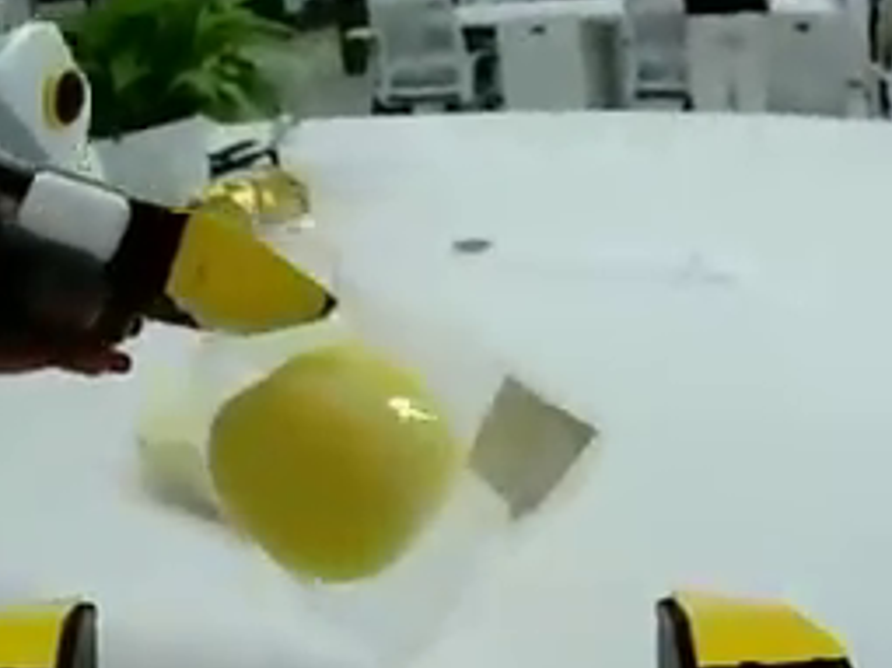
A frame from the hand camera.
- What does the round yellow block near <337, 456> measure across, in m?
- About 0.071 m.
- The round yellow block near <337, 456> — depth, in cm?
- About 21.1 cm.
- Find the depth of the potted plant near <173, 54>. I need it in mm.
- About 847 mm.
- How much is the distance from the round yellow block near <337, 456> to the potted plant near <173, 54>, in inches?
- About 29.8 in.
